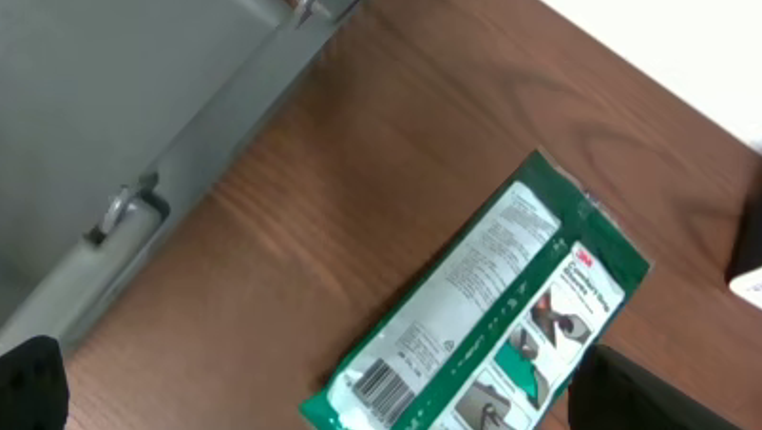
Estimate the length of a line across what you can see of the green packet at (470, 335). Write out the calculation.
Actual size ≈ 13.0 cm
Edge pixels: (416, 287), (548, 405)
Apparent size = √((548 − 416)² + (405 − 287)²) = 177 px
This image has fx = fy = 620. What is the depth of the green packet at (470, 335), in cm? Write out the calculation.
Depth = focal length × actual size / apparent size = 620 × 13.0 / 177 = 45.5 cm
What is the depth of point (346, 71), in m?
0.53
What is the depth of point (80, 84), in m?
0.47
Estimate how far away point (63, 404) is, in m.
0.10
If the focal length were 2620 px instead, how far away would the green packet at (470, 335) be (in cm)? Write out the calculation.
Depth = focal length × actual size / apparent size = 2620 × 13.0 / 177 = 192.4 cm
